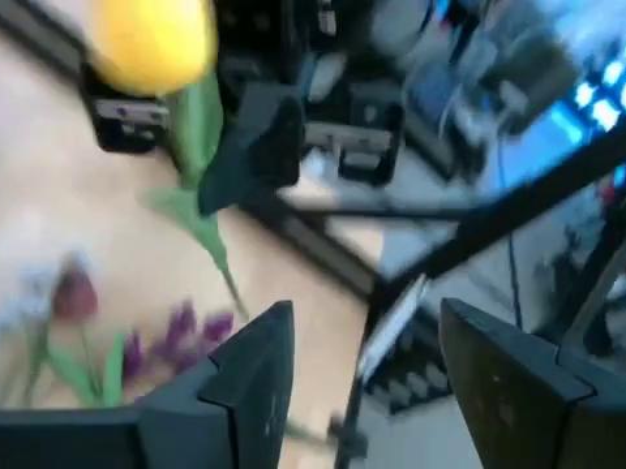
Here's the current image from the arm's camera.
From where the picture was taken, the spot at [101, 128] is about 25.8 cm away.
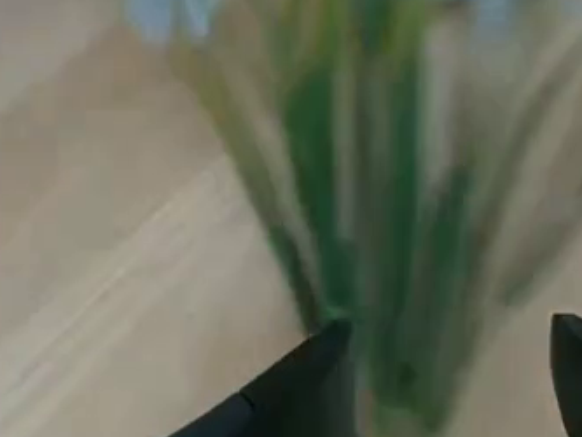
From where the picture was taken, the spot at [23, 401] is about 16.6 cm away.
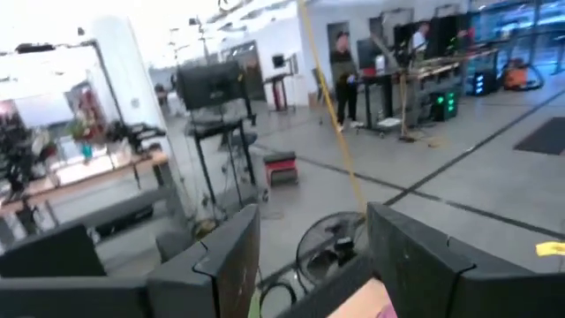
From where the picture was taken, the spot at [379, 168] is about 349.5 cm away.
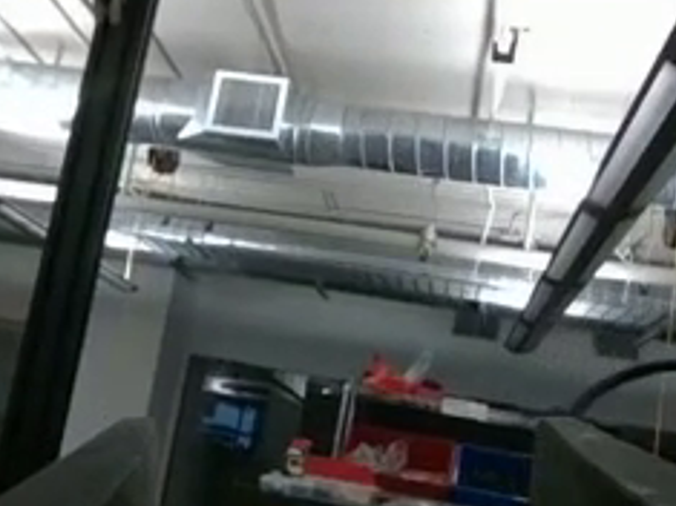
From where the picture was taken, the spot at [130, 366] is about 531.2 cm away.
